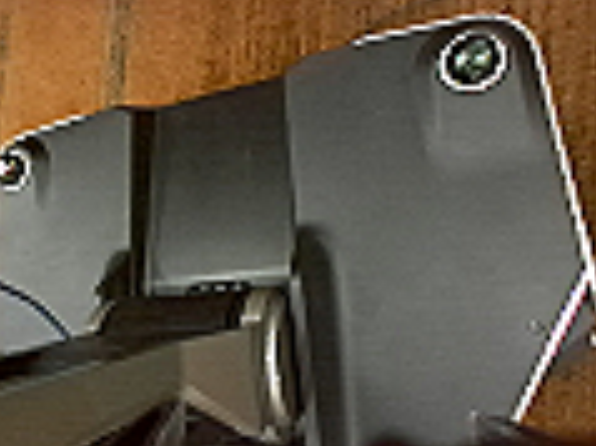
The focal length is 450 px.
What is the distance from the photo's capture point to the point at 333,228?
419 millimetres

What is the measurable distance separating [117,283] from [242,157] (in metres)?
0.194

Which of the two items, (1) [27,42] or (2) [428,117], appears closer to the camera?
(2) [428,117]

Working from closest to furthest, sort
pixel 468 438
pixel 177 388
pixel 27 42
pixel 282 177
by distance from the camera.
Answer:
1. pixel 177 388
2. pixel 468 438
3. pixel 282 177
4. pixel 27 42

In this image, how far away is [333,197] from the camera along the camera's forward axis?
0.426 m

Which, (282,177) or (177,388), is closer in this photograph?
(177,388)

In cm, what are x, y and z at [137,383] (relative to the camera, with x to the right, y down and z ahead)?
(-7.7, 7.7, 21.1)

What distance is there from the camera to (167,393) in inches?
9.14

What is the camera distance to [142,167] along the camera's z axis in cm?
52.1

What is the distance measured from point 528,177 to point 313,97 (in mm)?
206

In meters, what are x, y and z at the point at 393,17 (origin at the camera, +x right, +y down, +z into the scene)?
(0.146, -0.319, 0.718)

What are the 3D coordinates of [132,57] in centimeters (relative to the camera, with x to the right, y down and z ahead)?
(-31.4, -31.5, 83.9)

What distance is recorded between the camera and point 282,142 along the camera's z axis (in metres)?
0.492

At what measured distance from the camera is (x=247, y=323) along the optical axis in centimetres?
33.6

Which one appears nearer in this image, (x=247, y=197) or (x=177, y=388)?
(x=177, y=388)

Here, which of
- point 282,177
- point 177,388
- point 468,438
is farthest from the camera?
point 282,177

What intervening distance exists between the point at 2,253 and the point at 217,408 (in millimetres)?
415

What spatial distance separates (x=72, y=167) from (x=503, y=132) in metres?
0.465

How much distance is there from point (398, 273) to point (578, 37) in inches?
18.86

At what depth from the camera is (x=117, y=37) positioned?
85.4 cm

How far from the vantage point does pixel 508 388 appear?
36.2 centimetres

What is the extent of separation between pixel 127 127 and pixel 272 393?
0.353 meters

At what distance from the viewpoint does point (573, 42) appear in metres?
0.644
